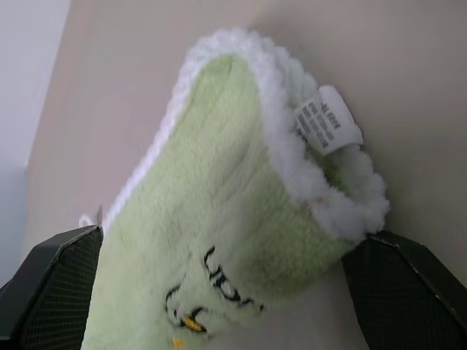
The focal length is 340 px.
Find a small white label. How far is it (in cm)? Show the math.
Location: (329, 126)
Edge pixels: (302, 137), (349, 111)
Apparent span = √((349 − 302)² + (137 − 111)²) = 54 px
True span ≈ 1.4 cm
Distance from the camera = focal length × true span ÷ apparent span = 340 × 1.4 ÷ 54 = 8.8 cm
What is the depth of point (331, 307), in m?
0.09
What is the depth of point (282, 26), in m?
0.11
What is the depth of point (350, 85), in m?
0.09
